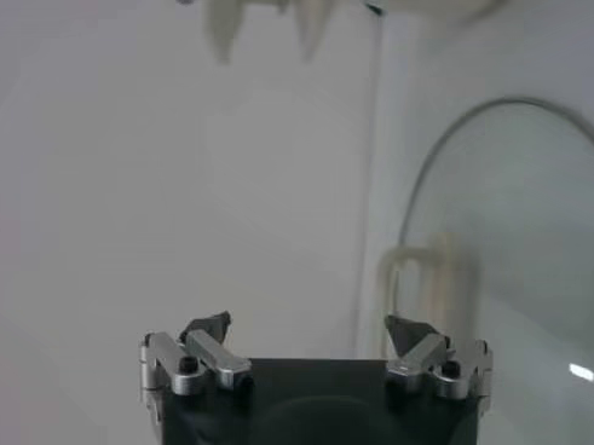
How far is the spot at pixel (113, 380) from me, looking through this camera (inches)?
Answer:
22.2in
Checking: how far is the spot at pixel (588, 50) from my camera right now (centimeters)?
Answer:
18.7cm
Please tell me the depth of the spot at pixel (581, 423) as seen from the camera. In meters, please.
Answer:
0.183m
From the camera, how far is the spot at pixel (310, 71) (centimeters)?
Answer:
53.6cm
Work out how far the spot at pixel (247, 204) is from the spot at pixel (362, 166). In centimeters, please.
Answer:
16.8cm
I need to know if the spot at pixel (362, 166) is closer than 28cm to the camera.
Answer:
No
